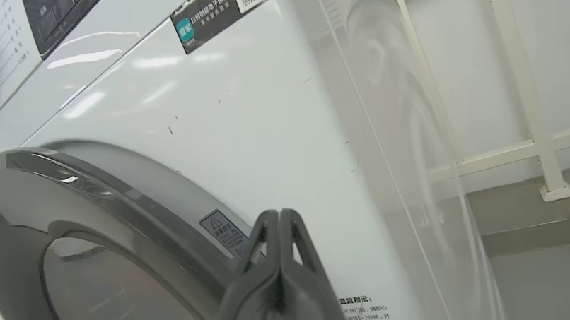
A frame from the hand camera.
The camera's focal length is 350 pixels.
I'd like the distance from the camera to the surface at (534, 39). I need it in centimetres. Approximately 85.5 centimetres.
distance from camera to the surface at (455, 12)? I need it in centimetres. The depth is 89.9 centimetres.
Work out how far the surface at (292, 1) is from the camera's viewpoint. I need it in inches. The camera is 6.6 inches from the surface at (292, 1).
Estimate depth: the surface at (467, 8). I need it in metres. Somewhere near 0.885 metres.
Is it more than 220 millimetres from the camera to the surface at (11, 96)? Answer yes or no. Yes
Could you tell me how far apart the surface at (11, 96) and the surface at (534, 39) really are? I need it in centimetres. I'd say 104.3 centimetres.
